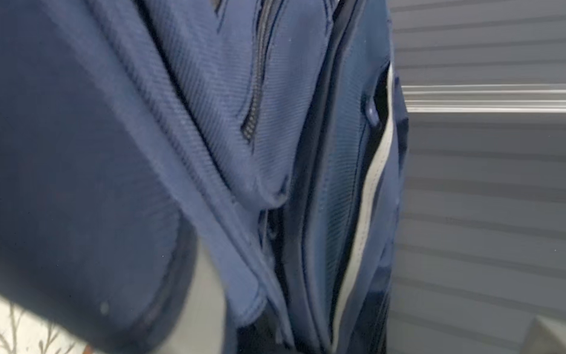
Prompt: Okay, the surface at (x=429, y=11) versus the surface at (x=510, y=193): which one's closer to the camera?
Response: the surface at (x=429, y=11)

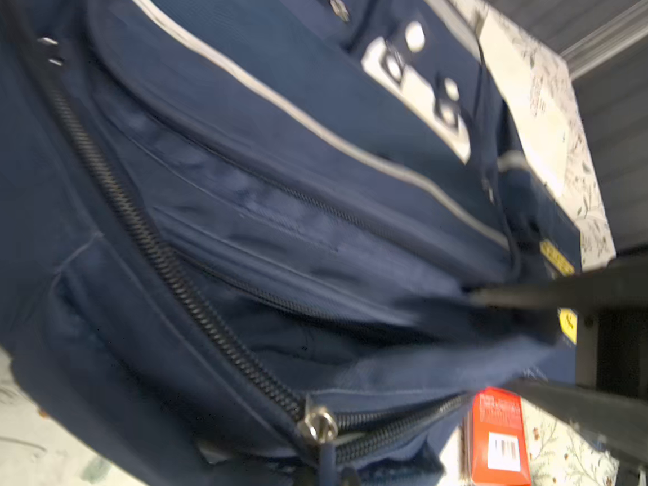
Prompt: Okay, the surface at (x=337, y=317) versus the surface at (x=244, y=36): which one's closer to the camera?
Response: the surface at (x=337, y=317)

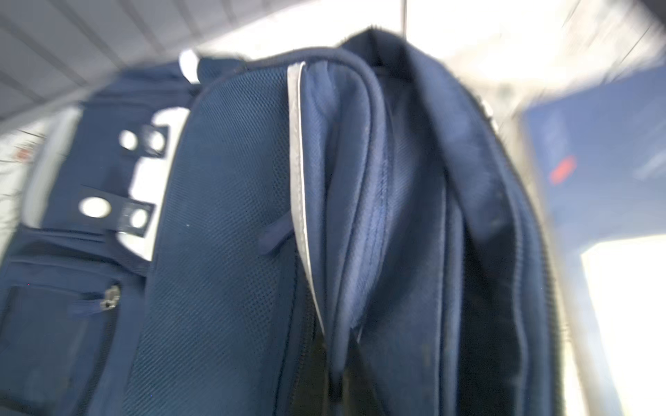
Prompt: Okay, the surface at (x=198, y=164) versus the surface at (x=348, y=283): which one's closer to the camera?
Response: the surface at (x=348, y=283)

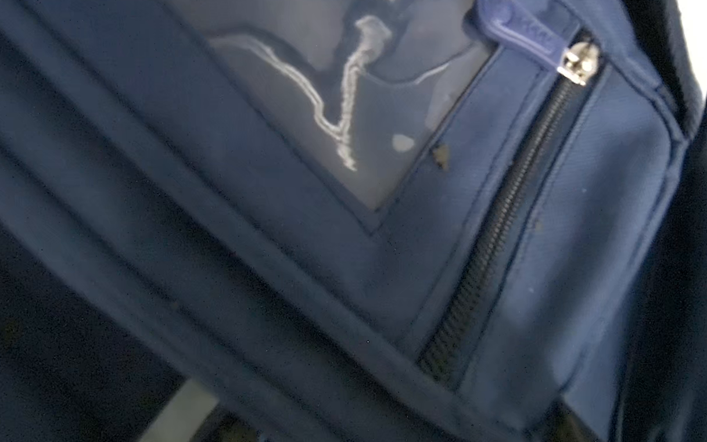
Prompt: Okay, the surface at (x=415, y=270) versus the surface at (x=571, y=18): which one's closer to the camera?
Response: the surface at (x=415, y=270)

